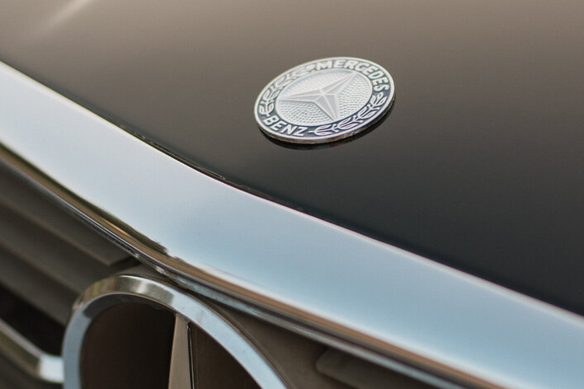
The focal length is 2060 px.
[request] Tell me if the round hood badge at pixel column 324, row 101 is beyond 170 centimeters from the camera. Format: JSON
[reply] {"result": false}
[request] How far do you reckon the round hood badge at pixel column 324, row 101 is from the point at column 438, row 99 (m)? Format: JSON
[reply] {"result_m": 0.044}
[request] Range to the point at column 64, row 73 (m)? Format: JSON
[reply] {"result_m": 0.850}
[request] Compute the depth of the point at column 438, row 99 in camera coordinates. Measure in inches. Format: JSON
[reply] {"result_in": 30.8}
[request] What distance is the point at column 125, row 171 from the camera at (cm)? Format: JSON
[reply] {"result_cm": 80.4}
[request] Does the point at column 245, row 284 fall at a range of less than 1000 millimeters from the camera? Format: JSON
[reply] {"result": true}
